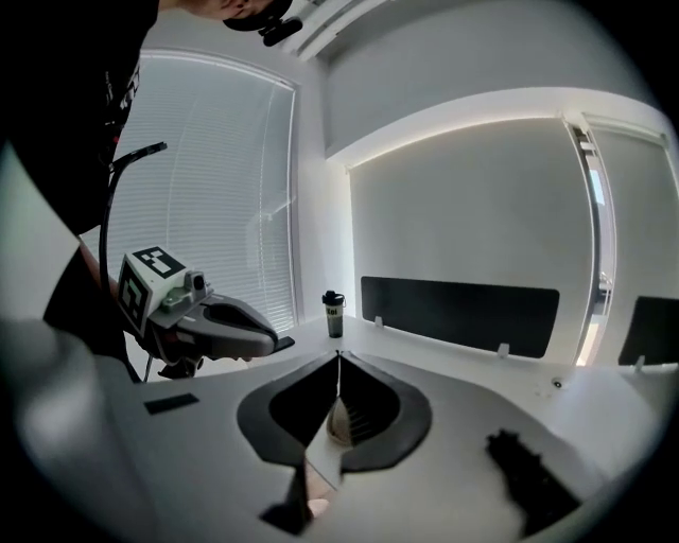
point (x=442, y=139) camera distance	61.3cm.
lens-to-point (x=264, y=279) distance	77.4cm.
less depth (point (x=283, y=275) vs point (x=249, y=237))	Point (x=249, y=237).
distant one of point (x=397, y=171), point (x=466, y=348)	Point (x=397, y=171).
direct distance point (x=466, y=348)–point (x=397, y=171)	94.7cm.
